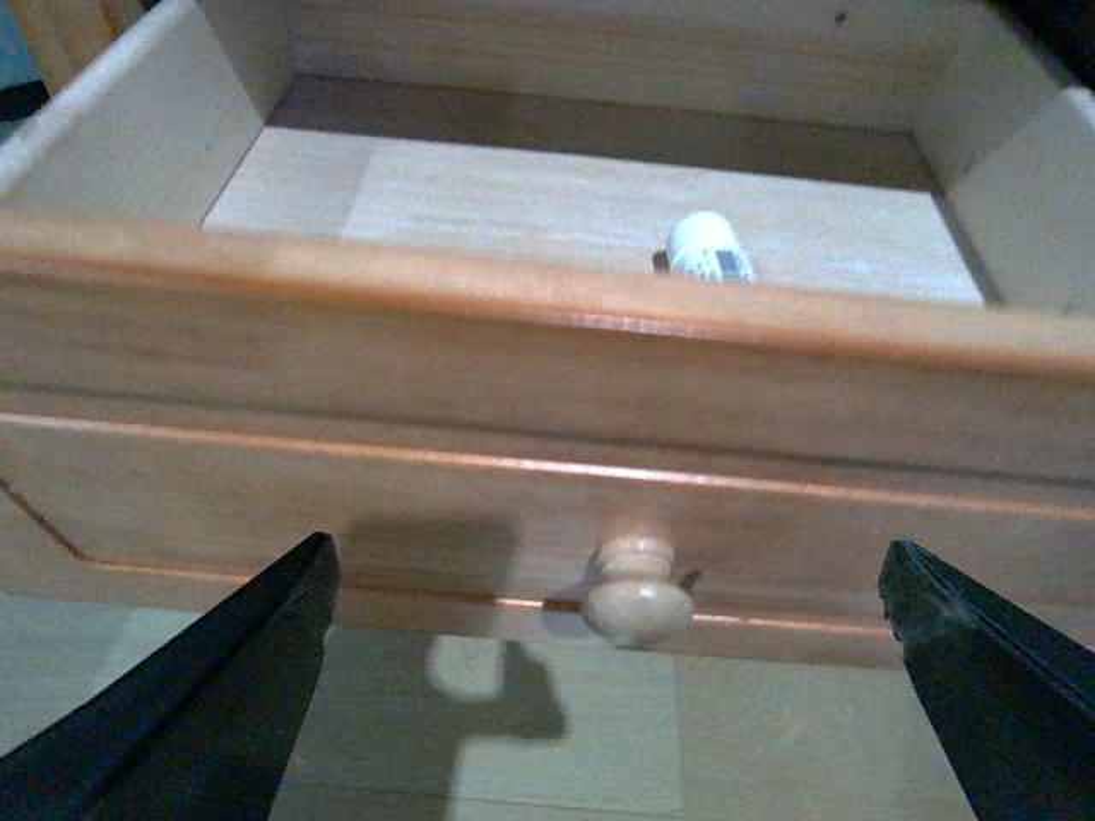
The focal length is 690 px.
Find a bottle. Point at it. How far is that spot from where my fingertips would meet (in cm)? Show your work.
Where the fingertips would meet: at (606, 564), depth ≈ 10.2 cm
Bottle: at (709, 248), depth ≈ 25.9 cm
Ahead = object depth - fingertip depth = 25.9 - 10.2 = 15.7 cm
Right of the fingertips ≈ 5.3 cm
Down from the fingertips ≈ -8.7 cm
Distance = sqrt(ahead^2 + right^2 + down^2) = sqrt(15.7^2 + 5.3^2 + (-8.7)^2) = 18.7 cm
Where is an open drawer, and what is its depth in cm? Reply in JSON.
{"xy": [512, 394], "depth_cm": 11.9}
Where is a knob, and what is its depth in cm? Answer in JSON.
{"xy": [637, 590], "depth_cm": 14.6}
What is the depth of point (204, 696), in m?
0.07
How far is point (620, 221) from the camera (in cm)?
29.8
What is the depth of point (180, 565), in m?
0.18
